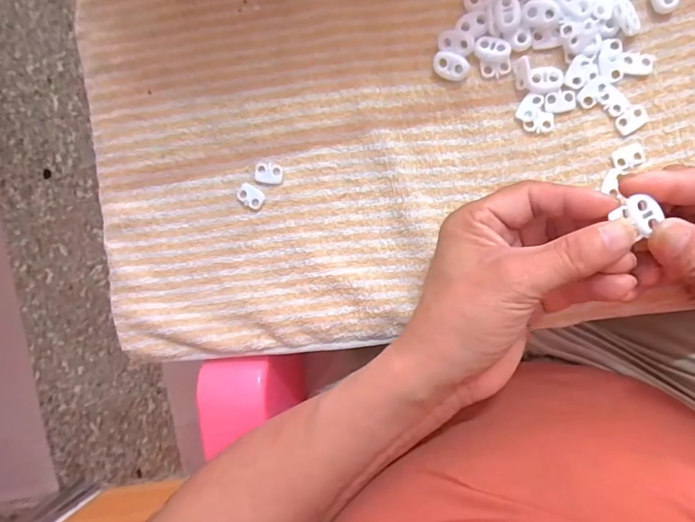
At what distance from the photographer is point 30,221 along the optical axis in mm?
975

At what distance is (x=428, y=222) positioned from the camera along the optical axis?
300mm

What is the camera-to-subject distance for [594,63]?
0.904ft

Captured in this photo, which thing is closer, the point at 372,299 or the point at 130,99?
the point at 372,299

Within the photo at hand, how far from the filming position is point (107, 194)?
34.2 centimetres

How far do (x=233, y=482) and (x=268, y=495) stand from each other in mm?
25

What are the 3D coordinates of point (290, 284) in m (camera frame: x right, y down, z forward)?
(-0.037, 0.015, 0.320)

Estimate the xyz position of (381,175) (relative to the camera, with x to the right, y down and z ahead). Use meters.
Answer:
(0.022, -0.055, 0.304)

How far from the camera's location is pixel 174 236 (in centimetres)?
33.5

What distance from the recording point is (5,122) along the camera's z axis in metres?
0.966

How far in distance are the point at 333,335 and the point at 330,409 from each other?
0.064 meters

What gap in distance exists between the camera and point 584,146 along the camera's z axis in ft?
0.923

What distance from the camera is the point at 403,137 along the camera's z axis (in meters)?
0.302

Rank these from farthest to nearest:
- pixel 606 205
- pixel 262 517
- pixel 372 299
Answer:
pixel 372 299
pixel 262 517
pixel 606 205

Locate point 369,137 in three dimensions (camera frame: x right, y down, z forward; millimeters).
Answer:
(15, -79, 305)

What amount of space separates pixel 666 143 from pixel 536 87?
87 mm

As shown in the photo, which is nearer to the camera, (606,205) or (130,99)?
(606,205)

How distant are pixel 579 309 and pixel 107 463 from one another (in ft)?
3.077

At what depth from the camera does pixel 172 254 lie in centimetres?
33.6

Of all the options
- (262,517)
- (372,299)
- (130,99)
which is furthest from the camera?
(130,99)

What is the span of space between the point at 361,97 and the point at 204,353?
0.199 metres

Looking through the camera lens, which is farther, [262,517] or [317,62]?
[317,62]

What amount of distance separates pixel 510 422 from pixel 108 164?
1.017 ft
